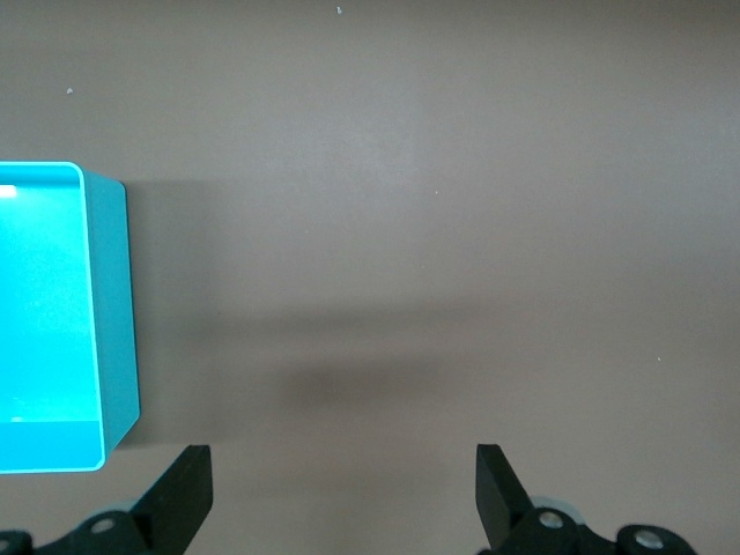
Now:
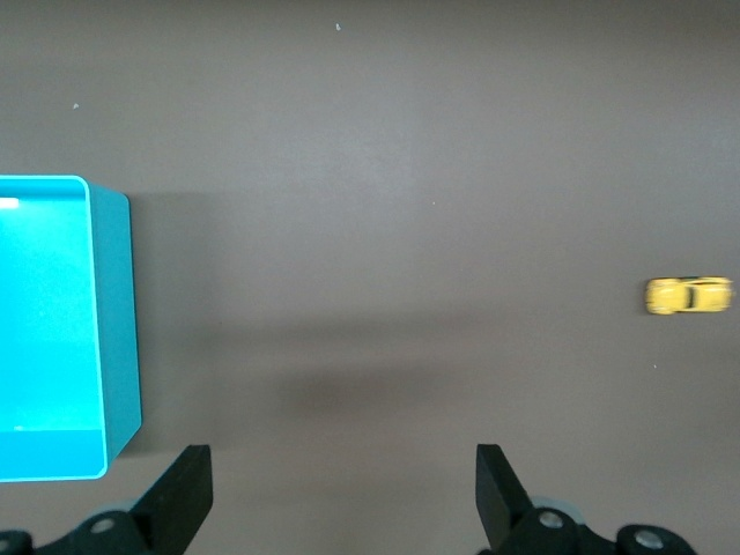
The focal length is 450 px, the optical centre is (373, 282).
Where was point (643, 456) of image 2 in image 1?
[645, 449]
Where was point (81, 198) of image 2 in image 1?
[75, 185]
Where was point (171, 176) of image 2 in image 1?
[168, 163]
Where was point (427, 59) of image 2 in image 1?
[431, 44]
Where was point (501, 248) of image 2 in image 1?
[504, 238]
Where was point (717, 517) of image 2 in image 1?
[718, 510]
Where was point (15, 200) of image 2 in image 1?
[12, 188]
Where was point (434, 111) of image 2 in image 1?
[437, 98]
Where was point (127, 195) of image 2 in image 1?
[124, 183]
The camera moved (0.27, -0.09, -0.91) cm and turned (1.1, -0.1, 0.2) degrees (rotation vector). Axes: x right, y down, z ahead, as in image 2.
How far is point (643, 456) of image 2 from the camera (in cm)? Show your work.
Same point in image 1: (645, 449)
Lens distortion: small
Corrected for the turn = (645, 449) rotated by (-1.1, 0.1, -0.2) degrees = (649, 458)
Shift in x = 649 − 643 = 6 px, too small to triangulate
Estimated depth ≈ 61.1 cm
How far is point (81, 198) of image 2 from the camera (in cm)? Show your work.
Same point in image 1: (75, 185)
Lens distortion: small
Corrected for the turn = (75, 185) rotated by (-1.1, 0.1, -0.2) degrees = (77, 195)
Shift in x = 77 − 81 = -4 px, too small to triangulate
Estimated depth ≈ 51.4 cm
